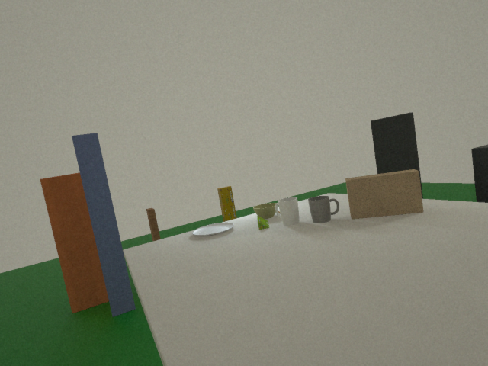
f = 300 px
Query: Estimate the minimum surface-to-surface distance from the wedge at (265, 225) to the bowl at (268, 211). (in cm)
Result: 3 cm.
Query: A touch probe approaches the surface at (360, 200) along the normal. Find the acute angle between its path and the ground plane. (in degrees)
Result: 0°.
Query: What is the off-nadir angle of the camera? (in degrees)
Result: 84°.
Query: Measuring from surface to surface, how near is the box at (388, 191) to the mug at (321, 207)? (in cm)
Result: 3 cm.
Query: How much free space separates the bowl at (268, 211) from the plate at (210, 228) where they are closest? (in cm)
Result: 12 cm.
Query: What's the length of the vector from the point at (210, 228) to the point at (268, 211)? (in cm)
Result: 26 cm.
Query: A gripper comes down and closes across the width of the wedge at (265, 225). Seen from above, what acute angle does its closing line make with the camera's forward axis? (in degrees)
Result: 89°.
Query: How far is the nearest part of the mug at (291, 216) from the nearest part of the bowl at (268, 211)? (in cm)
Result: 7 cm.
